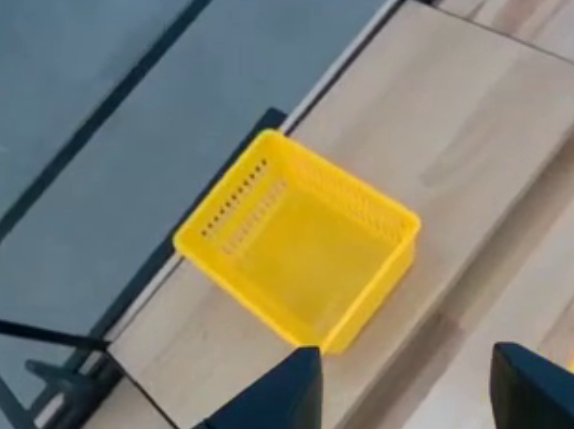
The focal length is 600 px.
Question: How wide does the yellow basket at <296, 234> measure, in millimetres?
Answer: Approx. 151 millimetres

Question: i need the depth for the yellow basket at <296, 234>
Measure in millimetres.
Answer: Approx. 482 millimetres

